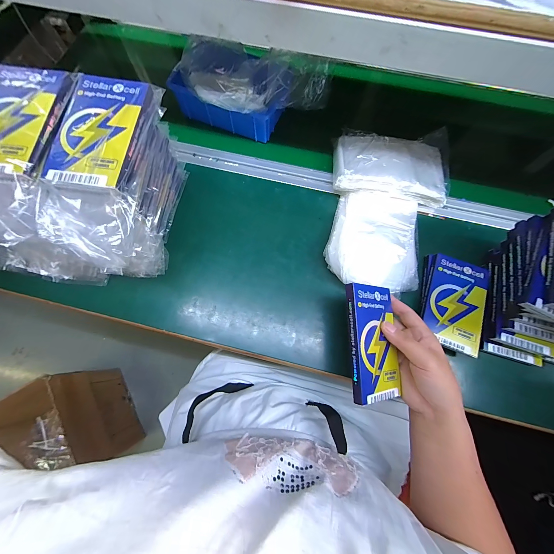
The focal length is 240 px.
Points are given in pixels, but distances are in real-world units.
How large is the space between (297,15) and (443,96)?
1.633 ft

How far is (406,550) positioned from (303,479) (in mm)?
87

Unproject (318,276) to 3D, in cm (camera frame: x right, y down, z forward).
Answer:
(6.5, 0.0, 37.8)

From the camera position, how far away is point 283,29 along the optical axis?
0.847ft

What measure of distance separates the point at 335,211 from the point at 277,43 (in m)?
0.228

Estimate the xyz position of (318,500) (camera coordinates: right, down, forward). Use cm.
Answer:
(3.4, 18.4, 19.7)

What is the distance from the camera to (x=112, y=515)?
6.52 inches

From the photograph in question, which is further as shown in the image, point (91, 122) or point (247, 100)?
point (247, 100)

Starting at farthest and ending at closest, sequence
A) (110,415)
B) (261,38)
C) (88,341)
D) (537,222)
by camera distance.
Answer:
(88,341) → (110,415) → (537,222) → (261,38)

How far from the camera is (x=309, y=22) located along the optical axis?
0.248 metres

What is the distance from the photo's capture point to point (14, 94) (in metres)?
0.257

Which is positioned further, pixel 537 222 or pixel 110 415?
pixel 110 415

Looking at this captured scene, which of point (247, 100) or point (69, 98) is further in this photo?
point (247, 100)

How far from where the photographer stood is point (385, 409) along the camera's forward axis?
0.411m

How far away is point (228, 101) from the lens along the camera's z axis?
372mm

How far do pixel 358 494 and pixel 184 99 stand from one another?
61.1 centimetres

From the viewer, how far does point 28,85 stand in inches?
10.19

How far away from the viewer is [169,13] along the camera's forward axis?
0.270 m

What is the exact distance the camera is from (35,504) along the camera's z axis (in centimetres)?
15.4

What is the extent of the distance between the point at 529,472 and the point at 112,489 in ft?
2.272

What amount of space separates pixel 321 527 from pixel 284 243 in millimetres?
324

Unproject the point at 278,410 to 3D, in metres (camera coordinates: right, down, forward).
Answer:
(0.003, 0.198, 0.354)

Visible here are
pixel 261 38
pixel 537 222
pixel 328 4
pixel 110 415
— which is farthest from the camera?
pixel 110 415
